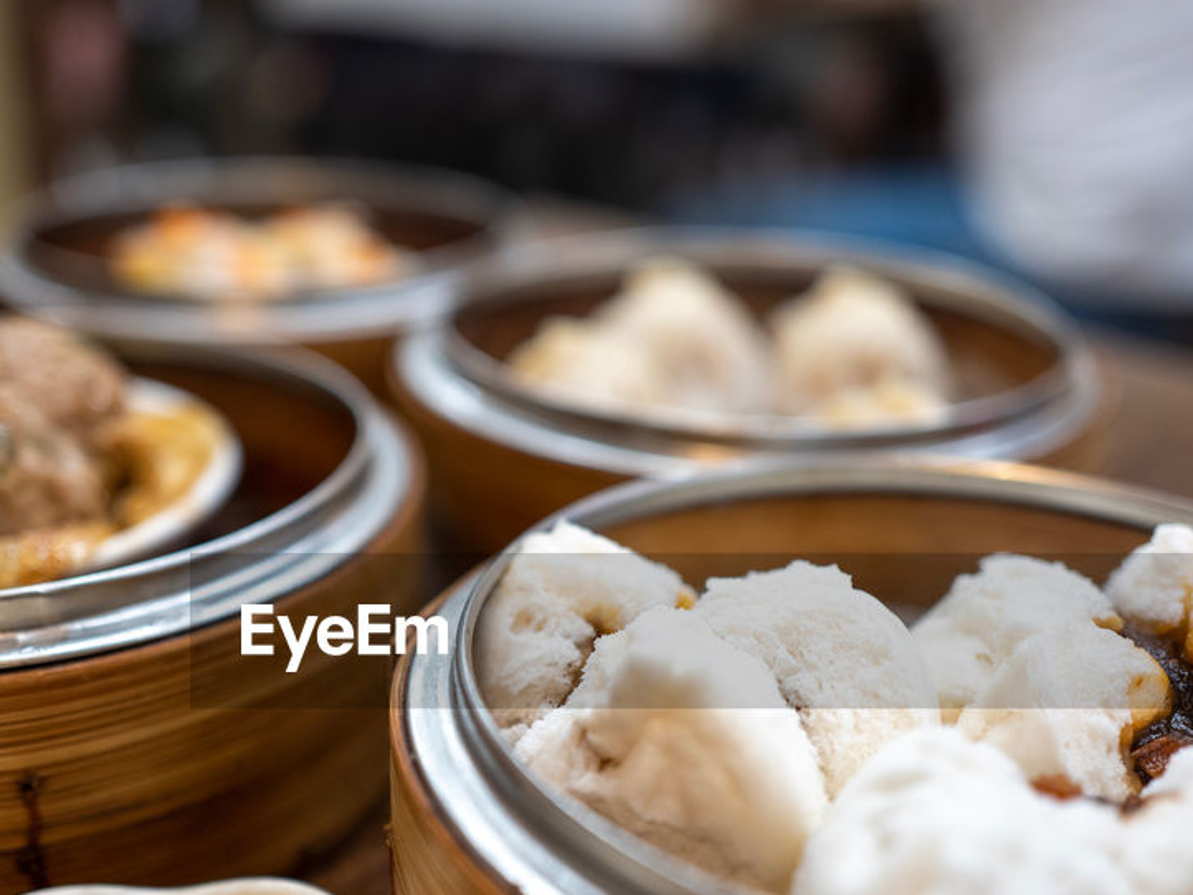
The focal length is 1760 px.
<question>Give the depth of the steamed white bun at (959, 859) relative to the camera. [mm]</question>
<answer>243</answer>
<question>Now determine: the white plate inside steamer at (106, 555) or point (503, 596), which is farther from the camera?</question>
<answer>white plate inside steamer at (106, 555)</answer>
<question>Distance of point (779, 628) from the lens? [mm]</question>
<answer>308</answer>
<question>I'm checking: point (678, 656) further than 380mm from the camera?</question>
<answer>no</answer>
